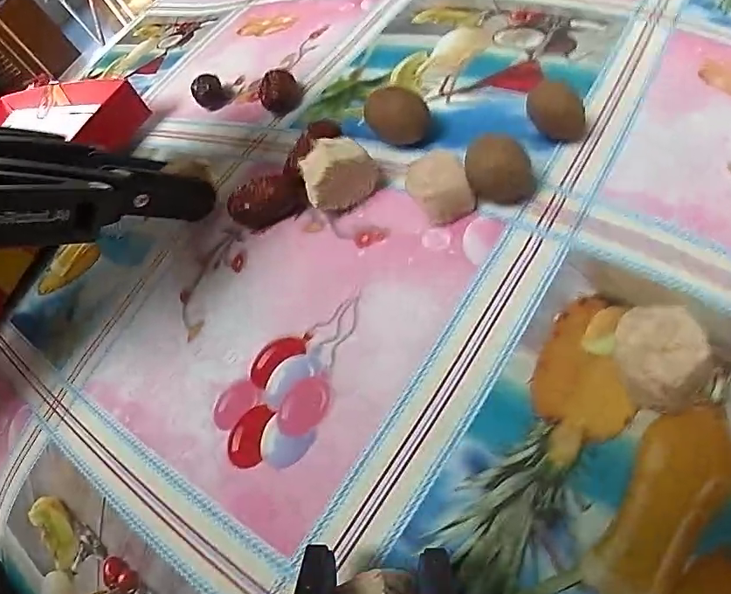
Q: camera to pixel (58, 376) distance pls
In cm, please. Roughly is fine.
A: Approximately 21 centimeters.
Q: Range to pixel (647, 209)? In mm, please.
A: Roughly 160 millimeters.
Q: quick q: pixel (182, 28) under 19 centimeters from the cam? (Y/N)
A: N
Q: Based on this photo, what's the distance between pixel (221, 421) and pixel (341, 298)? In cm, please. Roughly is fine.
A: Somewhere around 6 centimeters.
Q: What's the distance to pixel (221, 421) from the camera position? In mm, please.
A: Roughly 167 millimeters.
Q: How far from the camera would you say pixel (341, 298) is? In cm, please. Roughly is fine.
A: About 18 centimeters.
